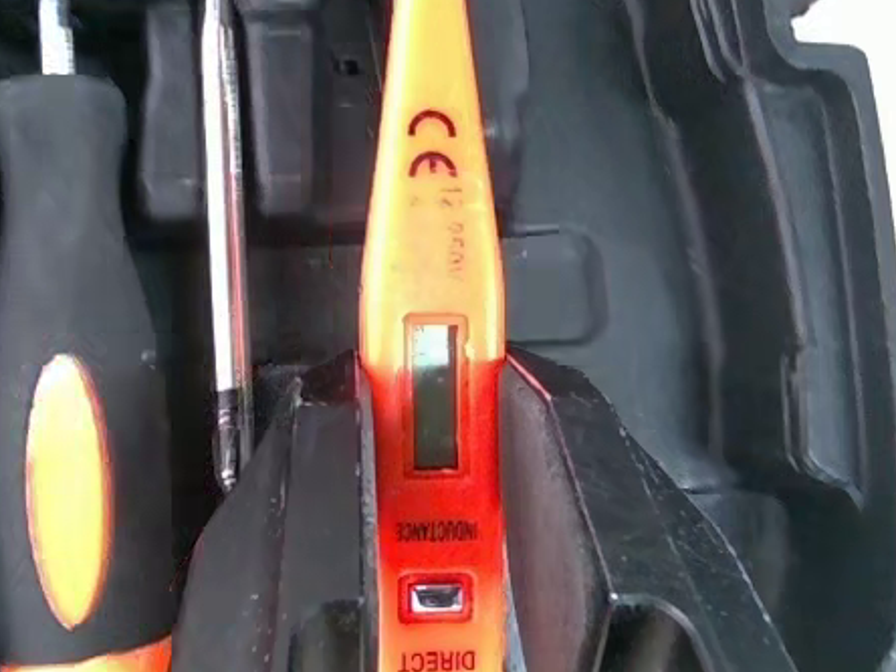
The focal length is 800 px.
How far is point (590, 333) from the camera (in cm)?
12.7
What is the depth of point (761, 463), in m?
0.12
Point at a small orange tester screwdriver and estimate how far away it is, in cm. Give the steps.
Position in the image: (426, 313)
Edge pixels: (360, 311), (503, 311)
Span in the image = 503 - 360 = 143 px
Real span ≈ 1.6 cm
Depth = focal length × real span / span in the image = 800 × 1.6 / 143 = 9.0 cm
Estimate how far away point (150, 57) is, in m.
0.11
